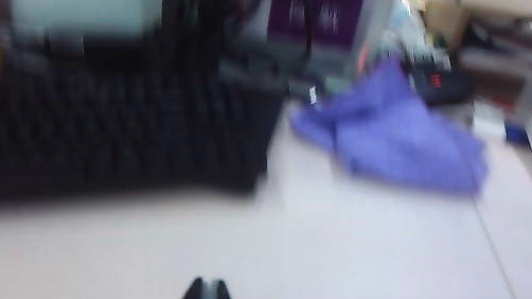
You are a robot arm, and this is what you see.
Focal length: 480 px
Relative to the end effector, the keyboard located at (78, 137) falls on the left.
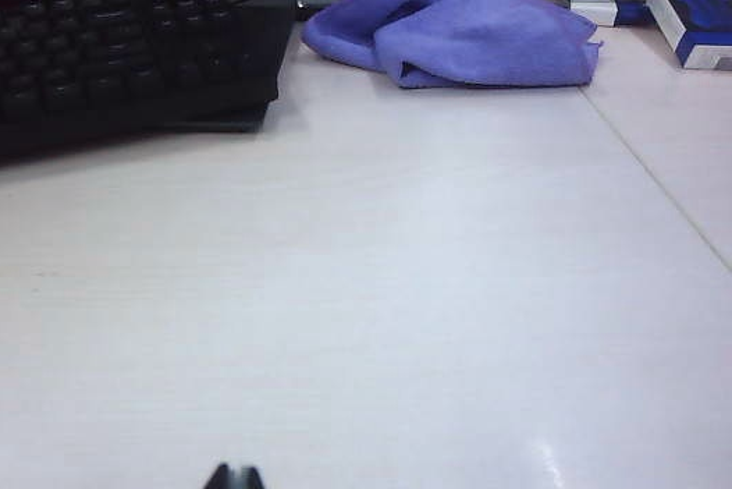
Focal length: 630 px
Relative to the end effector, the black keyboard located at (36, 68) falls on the left.
